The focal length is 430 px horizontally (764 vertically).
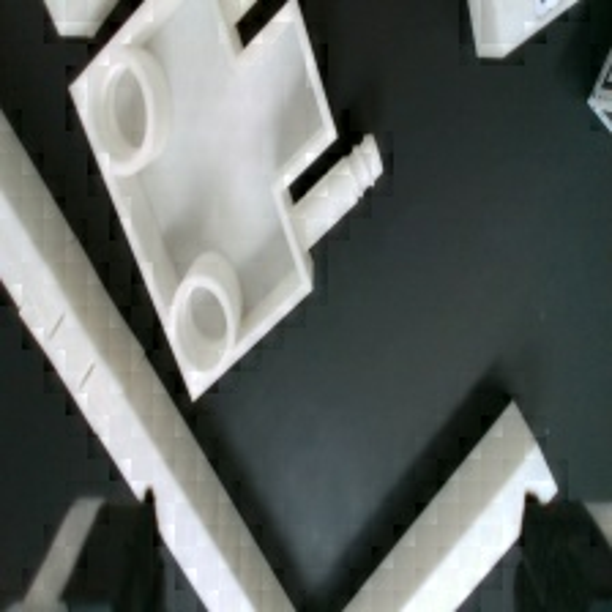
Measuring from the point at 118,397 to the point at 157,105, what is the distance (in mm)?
85

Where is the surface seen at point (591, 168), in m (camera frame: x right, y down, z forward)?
(0.148, -0.040, 0.228)

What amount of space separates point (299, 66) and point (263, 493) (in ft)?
0.466

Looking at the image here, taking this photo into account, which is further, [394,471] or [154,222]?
[394,471]

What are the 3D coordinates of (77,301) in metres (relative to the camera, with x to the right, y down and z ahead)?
(-0.116, 0.000, 0.217)

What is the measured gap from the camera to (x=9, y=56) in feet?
0.719

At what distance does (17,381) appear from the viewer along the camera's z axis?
250 millimetres

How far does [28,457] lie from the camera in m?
0.259

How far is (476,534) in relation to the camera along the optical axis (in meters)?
0.232

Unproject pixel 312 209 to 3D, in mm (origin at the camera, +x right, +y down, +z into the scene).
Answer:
(1, -26, 215)

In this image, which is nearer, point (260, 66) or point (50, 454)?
point (260, 66)

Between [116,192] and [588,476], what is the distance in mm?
279

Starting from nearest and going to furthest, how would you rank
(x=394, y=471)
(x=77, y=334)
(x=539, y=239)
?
1. (x=77, y=334)
2. (x=539, y=239)
3. (x=394, y=471)

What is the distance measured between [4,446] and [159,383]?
3.93 inches

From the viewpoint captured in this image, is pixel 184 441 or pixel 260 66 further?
pixel 184 441

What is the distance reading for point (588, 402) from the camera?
0.252 meters

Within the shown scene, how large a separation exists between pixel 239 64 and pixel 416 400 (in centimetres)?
14.4

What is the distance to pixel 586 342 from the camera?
0.805 ft

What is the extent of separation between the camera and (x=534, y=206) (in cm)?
23.2

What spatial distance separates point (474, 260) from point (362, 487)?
9.9 centimetres

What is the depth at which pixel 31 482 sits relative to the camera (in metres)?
0.262

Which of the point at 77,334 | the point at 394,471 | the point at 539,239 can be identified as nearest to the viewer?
the point at 77,334

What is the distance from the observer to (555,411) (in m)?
0.253
